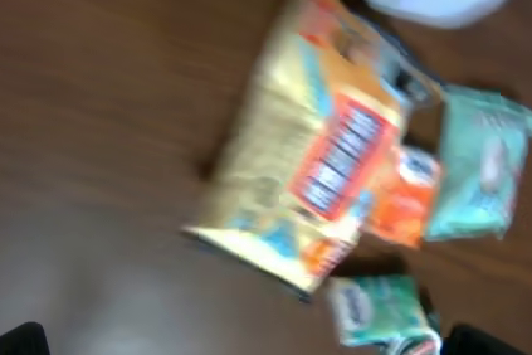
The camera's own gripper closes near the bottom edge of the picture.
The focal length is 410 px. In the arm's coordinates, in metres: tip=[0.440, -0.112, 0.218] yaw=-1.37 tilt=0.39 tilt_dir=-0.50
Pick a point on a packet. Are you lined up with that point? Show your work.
Packet: at (492, 126)
Spot straight below the gripper: (165, 200)
Gap right in the image ≈ 0.254 m
Gap up in the image ≈ 0.059 m
Image right, in the arm's axes = (cos(yaw), sin(yaw)) = (cos(-1.37), sin(-1.37)) = (0.199, -0.980)
Image up, in the arm's axes = (-sin(yaw), cos(yaw)) = (0.980, 0.199)
Move = gap right × image right + gap up × image up = 0.254 × (0.199, -0.980) + 0.059 × (0.980, 0.199) = (0.108, -0.237) m
Goal = tip + move = (0.440, -0.112) + (0.108, -0.237) = (0.548, -0.349) m
Distance to move = √(0.108² + (-0.237)²) = 0.260 m
Lined up (within 0.02 m)? 0.260 ≥ 0.02, so no
